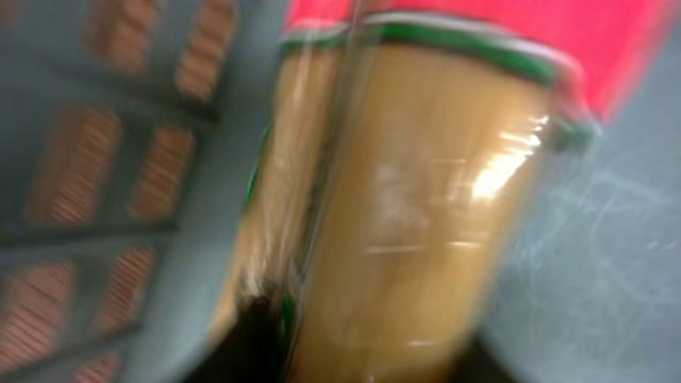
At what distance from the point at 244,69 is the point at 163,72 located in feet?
0.08

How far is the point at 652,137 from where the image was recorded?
9.0 centimetres

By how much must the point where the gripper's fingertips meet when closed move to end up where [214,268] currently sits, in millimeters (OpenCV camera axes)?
(-42, -8, 20)

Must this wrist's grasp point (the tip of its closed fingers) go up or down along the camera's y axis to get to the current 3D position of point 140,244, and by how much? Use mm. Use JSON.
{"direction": "up", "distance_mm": 19}

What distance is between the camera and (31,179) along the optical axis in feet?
0.22

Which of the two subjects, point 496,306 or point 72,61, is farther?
point 496,306

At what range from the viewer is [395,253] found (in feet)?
0.22

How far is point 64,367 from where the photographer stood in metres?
0.09

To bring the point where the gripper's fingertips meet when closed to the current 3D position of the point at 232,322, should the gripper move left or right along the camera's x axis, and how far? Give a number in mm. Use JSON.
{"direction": "left", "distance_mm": 23}

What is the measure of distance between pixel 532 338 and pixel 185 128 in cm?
11.5

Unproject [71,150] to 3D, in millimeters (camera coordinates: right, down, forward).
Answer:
(-57, -9, 72)

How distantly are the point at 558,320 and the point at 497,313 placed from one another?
0.02 meters

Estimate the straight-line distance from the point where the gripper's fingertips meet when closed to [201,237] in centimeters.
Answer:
5.1

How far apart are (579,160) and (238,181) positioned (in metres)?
0.10

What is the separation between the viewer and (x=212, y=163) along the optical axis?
0.350 ft

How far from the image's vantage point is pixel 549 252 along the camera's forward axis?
9.6 cm

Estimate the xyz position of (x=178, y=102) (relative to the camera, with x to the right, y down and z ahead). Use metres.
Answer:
(-0.043, -0.024, 0.090)

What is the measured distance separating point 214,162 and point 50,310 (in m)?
0.06

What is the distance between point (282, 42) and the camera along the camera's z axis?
4.06 inches

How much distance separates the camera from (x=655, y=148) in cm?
9.0

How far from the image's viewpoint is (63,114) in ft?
0.22

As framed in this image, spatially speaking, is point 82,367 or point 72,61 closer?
point 72,61

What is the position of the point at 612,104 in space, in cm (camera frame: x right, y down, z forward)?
(7.3, -2.3, 9.2)

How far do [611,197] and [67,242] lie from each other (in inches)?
5.42
